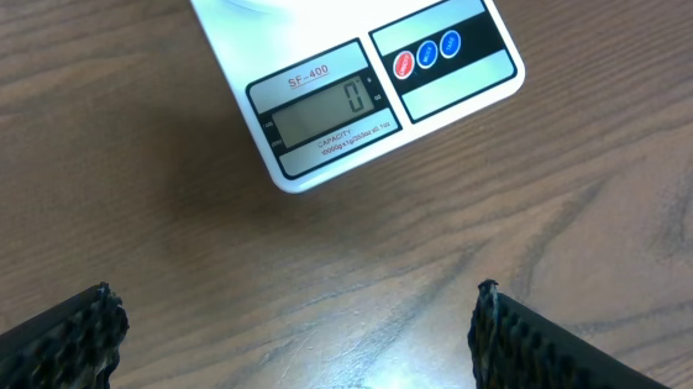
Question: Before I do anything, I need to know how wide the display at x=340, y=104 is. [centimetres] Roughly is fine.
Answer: approx. 2cm

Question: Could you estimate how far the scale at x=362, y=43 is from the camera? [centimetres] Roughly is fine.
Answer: approx. 22cm

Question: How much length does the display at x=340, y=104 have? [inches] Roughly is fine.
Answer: approx. 2in

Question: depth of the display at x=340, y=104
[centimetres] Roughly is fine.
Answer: approx. 21cm

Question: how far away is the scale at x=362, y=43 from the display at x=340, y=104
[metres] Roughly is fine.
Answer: approx. 0.04m

